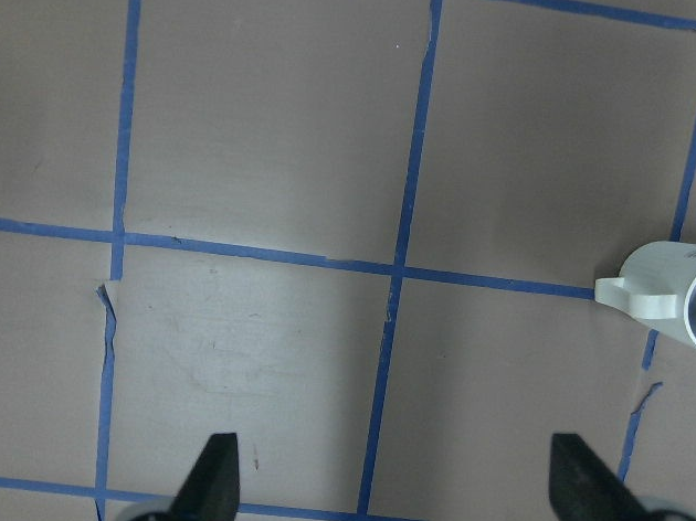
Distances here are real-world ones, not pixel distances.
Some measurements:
how far away is the spot at pixel column 326, row 361 from the spot at pixel column 686, row 115 Answer: about 37.5 centimeters
At what distance from the camera does the spot at pixel column 223, row 373 appear? Answer: about 46.8 centimeters
does the spot at pixel column 439, row 408 sit further than 80 centimeters away from the lens
Reply YES or NO. Answer: NO
